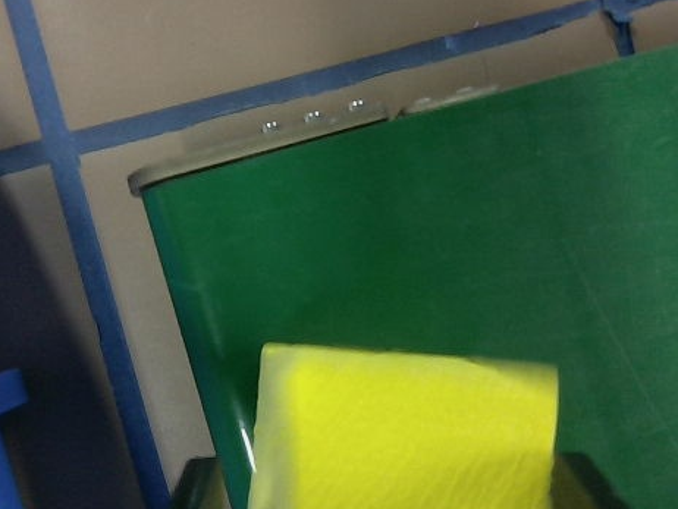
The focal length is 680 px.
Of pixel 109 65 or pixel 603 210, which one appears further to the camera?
pixel 109 65

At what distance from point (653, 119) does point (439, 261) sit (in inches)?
3.27

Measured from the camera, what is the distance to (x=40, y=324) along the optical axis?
0.259 m

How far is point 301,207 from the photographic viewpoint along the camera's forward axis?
0.199 metres

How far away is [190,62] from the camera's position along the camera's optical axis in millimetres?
270

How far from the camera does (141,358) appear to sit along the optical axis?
263 mm

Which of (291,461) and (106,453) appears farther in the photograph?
(106,453)

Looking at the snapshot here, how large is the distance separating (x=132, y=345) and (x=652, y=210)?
0.627ft

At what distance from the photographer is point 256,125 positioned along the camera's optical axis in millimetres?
272

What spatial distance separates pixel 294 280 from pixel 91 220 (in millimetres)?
107

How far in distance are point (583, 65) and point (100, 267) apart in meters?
0.217

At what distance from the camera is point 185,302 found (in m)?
0.196

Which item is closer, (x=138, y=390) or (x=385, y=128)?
(x=385, y=128)

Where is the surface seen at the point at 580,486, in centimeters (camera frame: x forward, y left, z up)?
(13.1, -4.6, -4.4)

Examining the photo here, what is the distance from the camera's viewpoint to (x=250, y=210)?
19.7 centimetres

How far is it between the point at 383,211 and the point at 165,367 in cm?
11.7

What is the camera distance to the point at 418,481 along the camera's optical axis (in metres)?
0.150

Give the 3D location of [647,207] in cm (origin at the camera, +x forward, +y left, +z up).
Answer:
(21.3, -9.7, 1.5)

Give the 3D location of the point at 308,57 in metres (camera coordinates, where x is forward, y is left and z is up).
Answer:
(0.276, 0.012, 0.080)

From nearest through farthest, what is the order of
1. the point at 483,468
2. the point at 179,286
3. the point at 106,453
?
the point at 483,468, the point at 179,286, the point at 106,453

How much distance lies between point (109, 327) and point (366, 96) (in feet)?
0.452

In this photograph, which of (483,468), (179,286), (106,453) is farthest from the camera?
(106,453)

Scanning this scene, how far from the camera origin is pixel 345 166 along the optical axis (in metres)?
0.201
